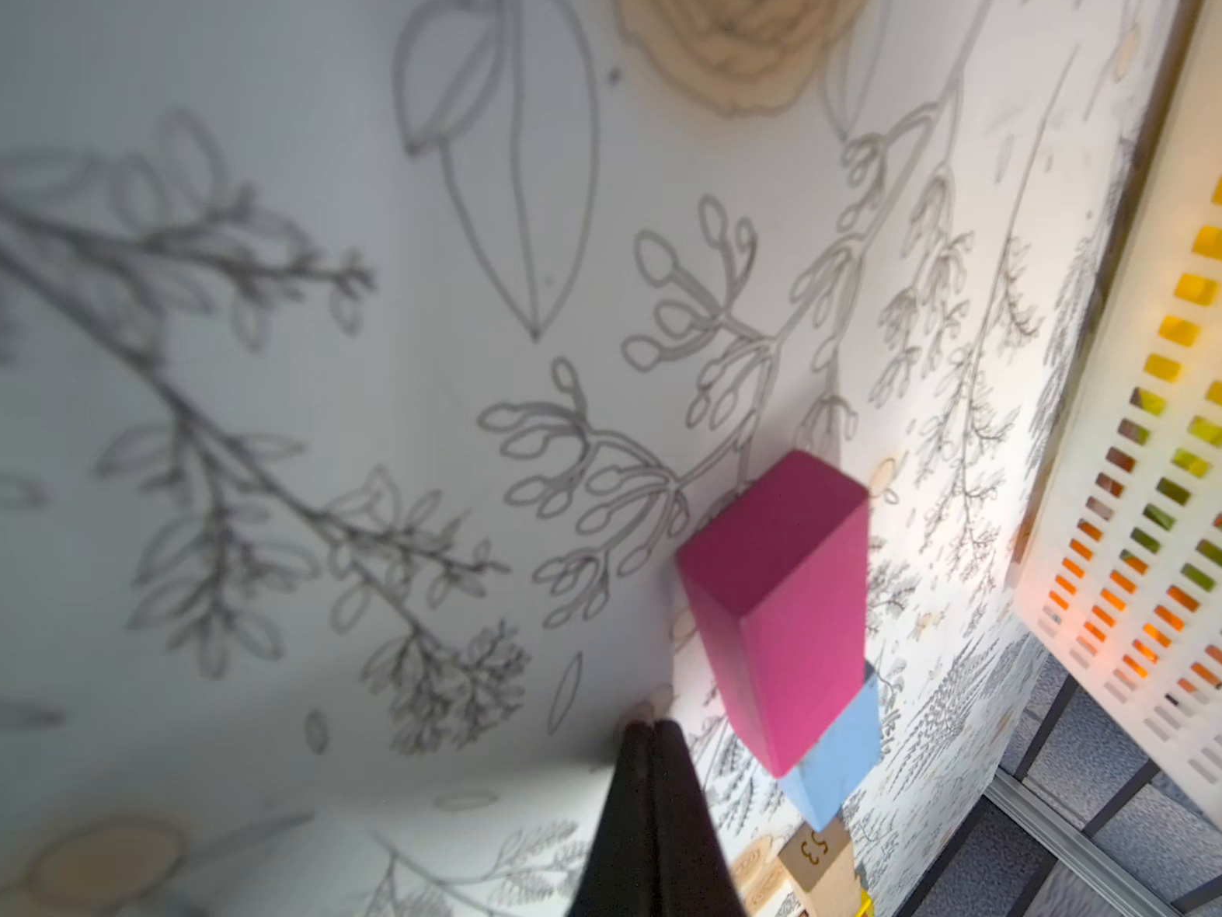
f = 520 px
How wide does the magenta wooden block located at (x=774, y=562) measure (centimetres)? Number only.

2.9

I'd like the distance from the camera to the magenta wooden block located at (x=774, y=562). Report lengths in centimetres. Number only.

7.4

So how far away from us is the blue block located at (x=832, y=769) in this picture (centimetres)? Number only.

12.8

